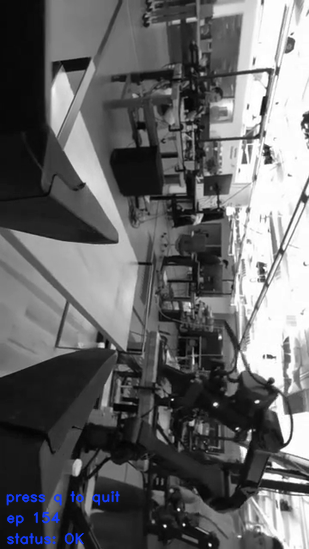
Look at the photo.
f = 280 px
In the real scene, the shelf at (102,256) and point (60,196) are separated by 1 foot, point to point.
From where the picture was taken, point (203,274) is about 16 feet away.
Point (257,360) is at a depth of 15 feet.
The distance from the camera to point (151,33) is 15 feet.
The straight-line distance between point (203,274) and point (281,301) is 4 feet.
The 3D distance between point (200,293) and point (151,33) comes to 15 feet.
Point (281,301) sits 15 feet from the camera.
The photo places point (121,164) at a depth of 10 feet.
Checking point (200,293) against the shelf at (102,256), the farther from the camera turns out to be point (200,293).
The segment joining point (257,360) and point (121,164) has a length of 12 feet.
